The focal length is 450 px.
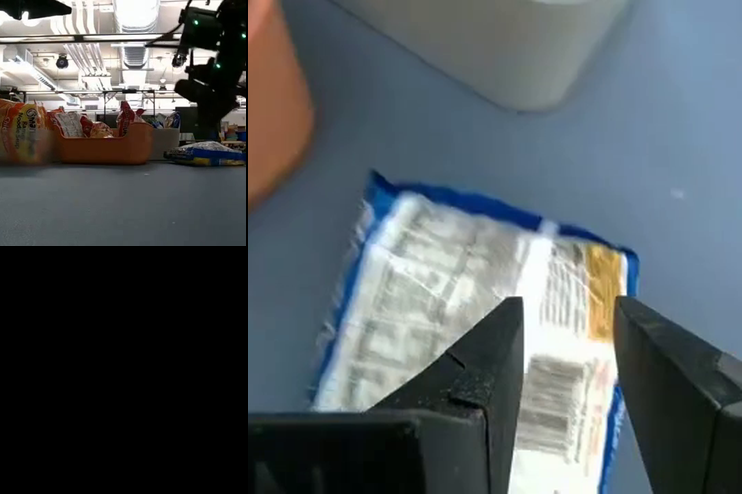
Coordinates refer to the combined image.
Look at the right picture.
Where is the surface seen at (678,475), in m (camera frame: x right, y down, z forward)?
(0.029, 0.037, 0.069)

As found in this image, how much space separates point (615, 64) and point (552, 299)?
133 millimetres

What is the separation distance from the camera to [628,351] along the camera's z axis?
9.0cm

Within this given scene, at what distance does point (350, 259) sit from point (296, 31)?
0.116m

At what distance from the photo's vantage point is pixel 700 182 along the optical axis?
0.659ft

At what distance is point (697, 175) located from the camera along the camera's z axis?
202 millimetres

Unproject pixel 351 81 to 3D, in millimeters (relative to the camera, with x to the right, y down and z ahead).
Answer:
(-65, -76, 211)

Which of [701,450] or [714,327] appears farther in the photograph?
[714,327]

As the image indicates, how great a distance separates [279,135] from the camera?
0.171m

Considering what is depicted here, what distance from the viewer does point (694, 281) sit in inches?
7.45

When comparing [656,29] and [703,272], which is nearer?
[703,272]

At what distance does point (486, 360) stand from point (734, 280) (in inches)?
6.25

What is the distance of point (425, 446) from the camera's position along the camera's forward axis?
0.039 metres

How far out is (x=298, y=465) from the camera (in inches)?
1.44

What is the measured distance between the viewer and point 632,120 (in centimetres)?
20.8

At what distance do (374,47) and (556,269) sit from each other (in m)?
0.143
